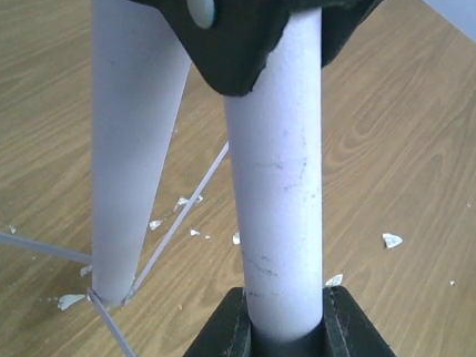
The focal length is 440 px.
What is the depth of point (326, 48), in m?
0.062
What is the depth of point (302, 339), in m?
0.069
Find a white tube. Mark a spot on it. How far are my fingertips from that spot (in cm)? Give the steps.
Where the fingertips would meet: pixel (290, 314), depth ≈ 9.5 cm
White tube: pixel (274, 121), depth ≈ 5.5 cm
Forward = object depth - fingertip depth = 5.5 - 9.5 = -4.0 cm
Right of the fingertips ≈ -0.2 cm
Down from the fingertips ≈ -3.9 cm
Total distance = √(forward² + right² + down²) = √((-4.0)² + (-0.2)² + (-3.9)²) = 5.6 cm
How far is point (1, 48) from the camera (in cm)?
31.1
